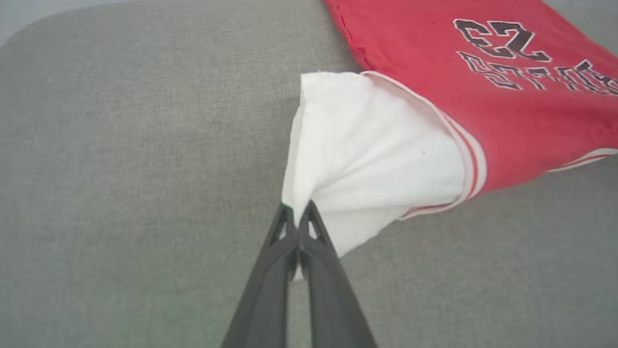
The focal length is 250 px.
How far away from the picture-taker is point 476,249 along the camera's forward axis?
0.200 metres

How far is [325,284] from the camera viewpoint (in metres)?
0.065

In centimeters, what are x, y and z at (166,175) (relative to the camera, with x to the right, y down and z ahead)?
(-11.8, 0.1, 20.2)

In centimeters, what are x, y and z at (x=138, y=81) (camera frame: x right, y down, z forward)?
(-16.8, -9.0, 23.5)

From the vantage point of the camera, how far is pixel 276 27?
26.8 cm

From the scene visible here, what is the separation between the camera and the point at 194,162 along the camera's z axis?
207 mm

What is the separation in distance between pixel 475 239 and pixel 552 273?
70 millimetres

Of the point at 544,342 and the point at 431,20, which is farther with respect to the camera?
the point at 431,20

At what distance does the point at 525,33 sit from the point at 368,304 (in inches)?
12.80

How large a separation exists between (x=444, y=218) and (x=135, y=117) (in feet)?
0.924

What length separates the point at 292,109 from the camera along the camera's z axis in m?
0.226

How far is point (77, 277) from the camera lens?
0.585ft

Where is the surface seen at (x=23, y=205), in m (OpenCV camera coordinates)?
(-0.241, 0.028, 0.194)

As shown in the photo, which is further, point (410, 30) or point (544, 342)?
point (410, 30)

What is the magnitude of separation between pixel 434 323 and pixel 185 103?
0.273 m

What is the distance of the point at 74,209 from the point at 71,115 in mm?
97

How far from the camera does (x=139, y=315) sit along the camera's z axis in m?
0.174

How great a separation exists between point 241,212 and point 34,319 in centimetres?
17.1

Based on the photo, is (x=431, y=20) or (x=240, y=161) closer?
(x=240, y=161)

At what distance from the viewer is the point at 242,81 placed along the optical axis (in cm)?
23.7

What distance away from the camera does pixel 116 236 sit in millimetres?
187
